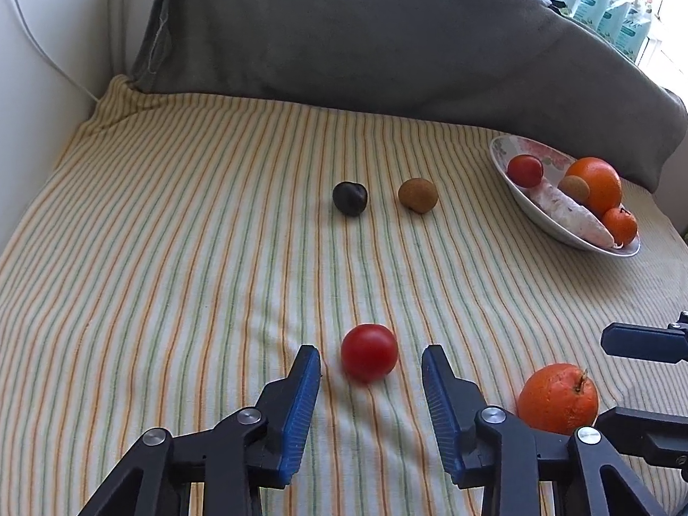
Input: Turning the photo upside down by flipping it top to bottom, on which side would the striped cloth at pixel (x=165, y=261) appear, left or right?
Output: left
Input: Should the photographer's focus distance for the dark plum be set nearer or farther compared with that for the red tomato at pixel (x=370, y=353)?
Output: farther
